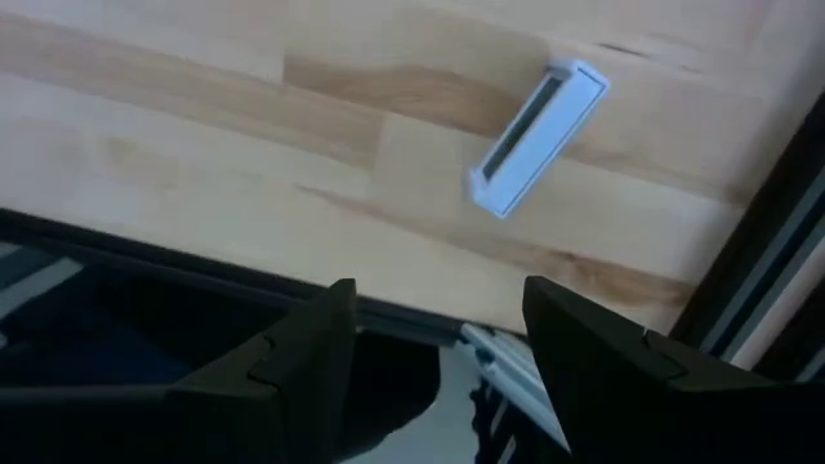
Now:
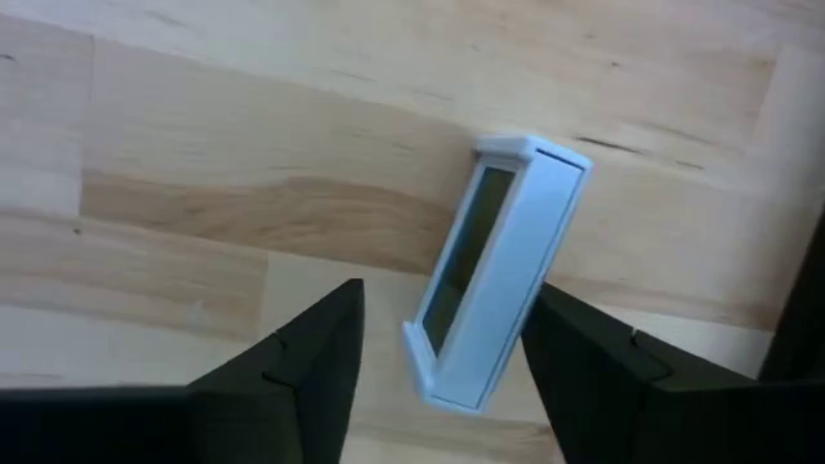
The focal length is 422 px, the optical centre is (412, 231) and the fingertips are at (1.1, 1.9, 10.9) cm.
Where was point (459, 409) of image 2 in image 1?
[492, 212]
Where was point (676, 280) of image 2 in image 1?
[671, 159]
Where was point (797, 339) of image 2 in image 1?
[754, 220]
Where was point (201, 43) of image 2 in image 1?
out of view
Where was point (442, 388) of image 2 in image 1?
[485, 198]
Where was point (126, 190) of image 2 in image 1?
[308, 68]
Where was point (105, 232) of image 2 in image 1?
[295, 94]
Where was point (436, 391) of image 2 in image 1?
[481, 198]
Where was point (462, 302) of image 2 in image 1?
[505, 158]
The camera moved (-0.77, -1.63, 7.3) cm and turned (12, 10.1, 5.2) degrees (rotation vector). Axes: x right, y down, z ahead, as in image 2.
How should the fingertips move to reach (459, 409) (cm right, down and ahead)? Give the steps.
In image 1: (492, 212)
Lens distortion: small
With the camera's turn undone = (492, 212) rotated by (-12, -10.1, -5.2) degrees = (419, 297)
Shift in y = 297 - 409 = -112 px
Pixels from centre = 297 - 231 = 66 px
Depth = (focal length * move down - pixels from centre * move ahead) / shift = (422 * (-1.63) - 66 * 7.3) / (-112) = (-687.86 - 481.8) / (-112) = -1169.66 / (-112) = 10.4 cm
Right of the camera = (x - centre x) * depth / focal length = (459 - 412) * 10.4 / 422 = 1.2 cm
Down from the camera = (y - centre y) * depth / focal length = (409 - 231) * 10.4 / 422 = 4.4 cm
From the fingertips = (right, down, depth) - fingertips = (1.2, 4.4, 10.4) - (1.1, 1.9, 10.9) = (0.1, 2.5, -0.5) cm
Between the fingers? no
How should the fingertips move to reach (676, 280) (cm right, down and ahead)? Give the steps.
In image 1: (671, 159)
Lens distortion: small
With the camera's turn undone = (671, 159) rotated by (-12, -10.1, -5.2) degrees = (571, 233)
Shift in x = 571 - 676 = -105 px
Pixels from centre = 571 - 412 = 159 px
Depth = (focal length * move right - pixels from centre * move ahead) / shift = (422 * (-0.77) - 159 * 7.3) / (-105) = (-324.94 - 1160.7) / (-105) = -1485.64 / (-105) = 14.1 cm
Right of the camera = (x - centre x) * depth / focal length = (676 - 412) * 14.1 / 422 = 8.8 cm
Down from the camera = (y - centre y) * depth / focal length = (280 - 231) * 14.1 / 422 = 1.6 cm
From the fingertips = (right, down, depth) - fingertips = (8.8, 1.6, 14.1) - (1.1, 1.9, 10.9) = (7.7, -0.3, 3.2) cm
Between the fingers? no
